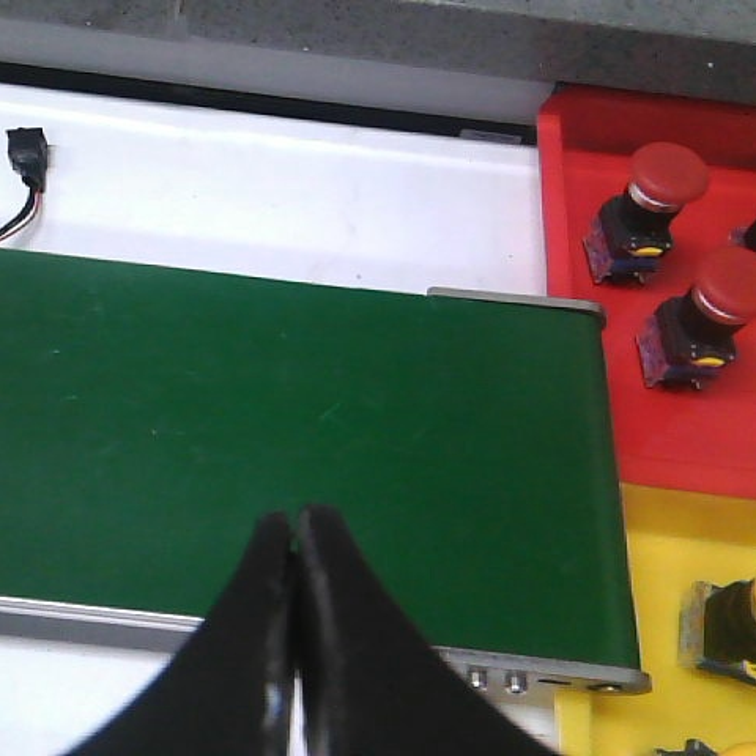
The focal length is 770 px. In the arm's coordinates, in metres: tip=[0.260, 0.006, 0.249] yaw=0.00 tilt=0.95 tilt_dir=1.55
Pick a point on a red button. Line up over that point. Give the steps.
Red button: pixel (668, 172)
Spot straight below the gripper: (303, 740)
Error right in the image ≈ 0.178 m
Error up in the image ≈ 0.241 m
Image right, in the arm's axes = (cos(yaw), sin(yaw)) = (cos(0.00), sin(0.00)) = (1.000, 0.000)
Image up, in the arm's axes = (-sin(yaw), cos(yaw)) = (0.000, 1.000)
Move = error right × image right + error up × image up = 0.178 × (1.000, 0.000) + 0.241 × (0.000, 1.000) = (0.178, 0.241) m
Target = tip + move = (0.260, 0.006) + (0.178, 0.241) = (0.438, 0.247) m
Distance to move = √(0.178² + 0.241²) = 0.300 m
Lined up already (within 0.02 m)? 0.300 ≥ 0.02, so no
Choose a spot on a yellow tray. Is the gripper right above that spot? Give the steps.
Yellow tray: pixel (685, 536)
Spot straight below the gripper: (303, 740)
Error right in the image ≈ 0.178 m
Error up in the image ≈ 0.092 m
Image right, in the arm's axes = (cos(yaw), sin(yaw)) = (cos(0.00), sin(0.00)) = (1.000, 0.000)
Image up, in the arm's axes = (-sin(yaw), cos(yaw)) = (0.000, 1.000)
Move = error right × image right + error up × image up = 0.178 × (1.000, 0.000) + 0.092 × (0.000, 1.000) = (0.178, 0.092) m
Target = tip + move = (0.260, 0.006) + (0.178, 0.092) = (0.438, 0.098) m
Distance to move = √(0.178² + 0.092²) = 0.200 m
Lined up (within 0.02 m)? 0.200 ≥ 0.02, so no
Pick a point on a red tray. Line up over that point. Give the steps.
Red tray: pixel (728, 437)
Spot straight below the gripper: (303, 740)
Error right in the image ≈ 0.213 m
Error up in the image ≈ 0.142 m
Image right, in the arm's axes = (cos(yaw), sin(yaw)) = (cos(0.00), sin(0.00)) = (1.000, 0.000)
Image up, in the arm's axes = (-sin(yaw), cos(yaw)) = (0.000, 1.000)
Move = error right × image right + error up × image up = 0.213 × (1.000, 0.000) + 0.142 × (0.000, 1.000) = (0.213, 0.142) m
Target = tip + move = (0.260, 0.006) + (0.213, 0.142) = (0.473, 0.148) m
Distance to move = √(0.213² + 0.142²) = 0.256 m
Lined up already (within 0.02 m)? 0.256 ≥ 0.02, so no
